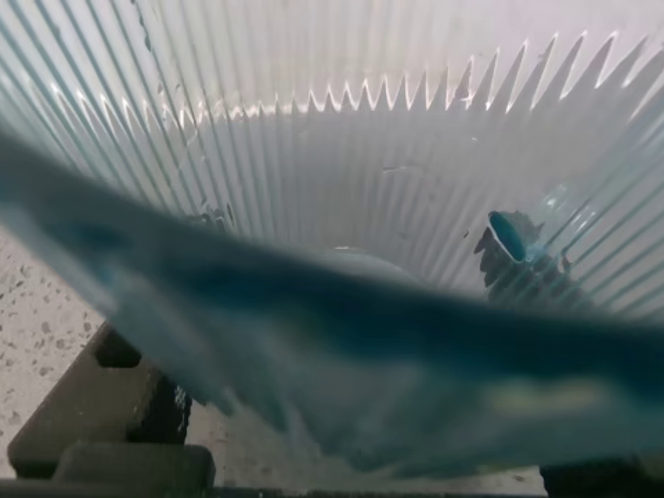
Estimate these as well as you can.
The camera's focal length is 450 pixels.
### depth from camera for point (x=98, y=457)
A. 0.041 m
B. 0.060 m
B

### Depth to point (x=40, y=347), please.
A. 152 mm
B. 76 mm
A

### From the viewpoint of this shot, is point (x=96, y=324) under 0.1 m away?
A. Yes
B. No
B

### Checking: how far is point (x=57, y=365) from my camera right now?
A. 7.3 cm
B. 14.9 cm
B

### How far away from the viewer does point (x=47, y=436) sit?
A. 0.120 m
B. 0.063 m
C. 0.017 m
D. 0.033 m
B

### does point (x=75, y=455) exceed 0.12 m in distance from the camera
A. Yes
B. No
B

